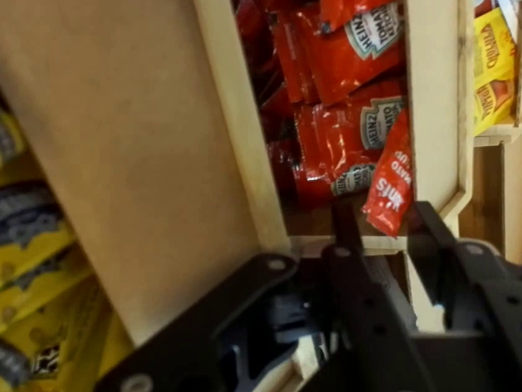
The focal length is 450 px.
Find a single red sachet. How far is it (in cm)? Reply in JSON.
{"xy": [394, 169], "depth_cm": 18.2}
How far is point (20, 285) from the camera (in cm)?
7.8
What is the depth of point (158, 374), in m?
0.08
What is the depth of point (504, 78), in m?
0.26
